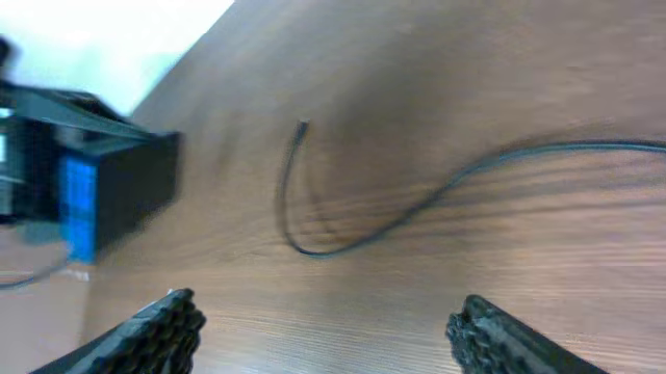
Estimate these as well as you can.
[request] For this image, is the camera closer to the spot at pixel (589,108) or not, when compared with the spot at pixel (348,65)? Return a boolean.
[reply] True
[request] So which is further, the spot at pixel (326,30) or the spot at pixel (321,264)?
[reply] The spot at pixel (326,30).
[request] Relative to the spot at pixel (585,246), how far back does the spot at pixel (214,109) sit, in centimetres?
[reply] Approx. 35.1cm.
